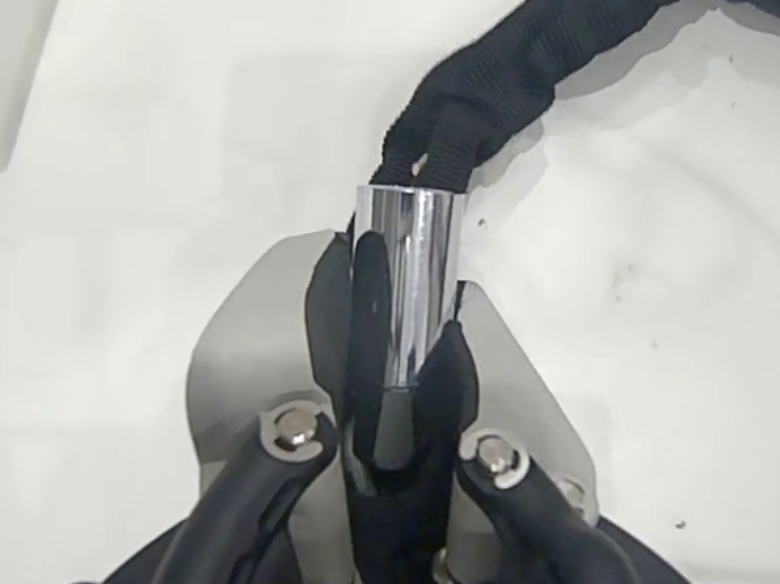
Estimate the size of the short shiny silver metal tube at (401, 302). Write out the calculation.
Actual size ≈ 5.1 cm
Endpoints: (386, 469), (412, 187)
Apparent size = √((412 − 386)² + (469 − 187)²) = 283 px
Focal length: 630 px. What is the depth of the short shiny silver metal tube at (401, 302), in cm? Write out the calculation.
Depth = focal length × actual size ÷ apparent size = 630 × 5.1 ÷ 283 = 11.4 cm
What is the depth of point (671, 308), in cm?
14.0
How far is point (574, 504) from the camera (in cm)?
8.5
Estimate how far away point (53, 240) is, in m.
0.161
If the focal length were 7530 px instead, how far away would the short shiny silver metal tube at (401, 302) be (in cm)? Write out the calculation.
Depth = focal length × actual size ÷ apparent size = 7530 × 5.1 ÷ 283 = 135.7 cm
